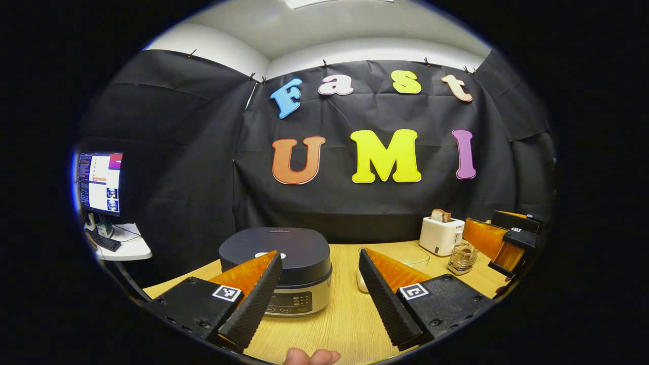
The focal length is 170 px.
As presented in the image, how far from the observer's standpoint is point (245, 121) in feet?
3.129

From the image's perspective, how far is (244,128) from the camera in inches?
37.23

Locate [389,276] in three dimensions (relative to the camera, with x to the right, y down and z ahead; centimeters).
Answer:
(4.6, 7.3, 8.8)

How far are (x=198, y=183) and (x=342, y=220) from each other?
2.672 feet

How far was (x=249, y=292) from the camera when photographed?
0.226ft

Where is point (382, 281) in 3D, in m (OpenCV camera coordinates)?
(0.039, 0.073, 0.083)

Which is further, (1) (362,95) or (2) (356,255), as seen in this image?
(1) (362,95)

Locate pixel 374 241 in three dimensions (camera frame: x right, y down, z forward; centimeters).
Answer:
(25.3, 31.9, 72.5)

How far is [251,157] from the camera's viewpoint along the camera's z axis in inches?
35.56

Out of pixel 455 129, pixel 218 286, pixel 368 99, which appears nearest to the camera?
pixel 218 286

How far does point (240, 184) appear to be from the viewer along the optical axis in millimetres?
902

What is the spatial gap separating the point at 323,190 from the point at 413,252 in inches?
20.99

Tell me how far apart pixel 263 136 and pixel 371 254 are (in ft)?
3.275

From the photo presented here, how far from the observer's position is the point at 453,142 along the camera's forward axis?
578 mm

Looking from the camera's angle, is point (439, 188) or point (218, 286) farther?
point (439, 188)

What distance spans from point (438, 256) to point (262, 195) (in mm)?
915

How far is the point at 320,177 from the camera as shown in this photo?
0.801m

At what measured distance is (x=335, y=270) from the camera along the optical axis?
18.03 inches

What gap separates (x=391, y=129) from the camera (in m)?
0.699

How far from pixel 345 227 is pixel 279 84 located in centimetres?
120.0

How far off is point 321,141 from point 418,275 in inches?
32.27

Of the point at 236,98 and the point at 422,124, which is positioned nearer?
the point at 422,124

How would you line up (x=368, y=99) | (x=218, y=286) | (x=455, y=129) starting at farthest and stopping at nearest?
1. (x=368, y=99)
2. (x=455, y=129)
3. (x=218, y=286)
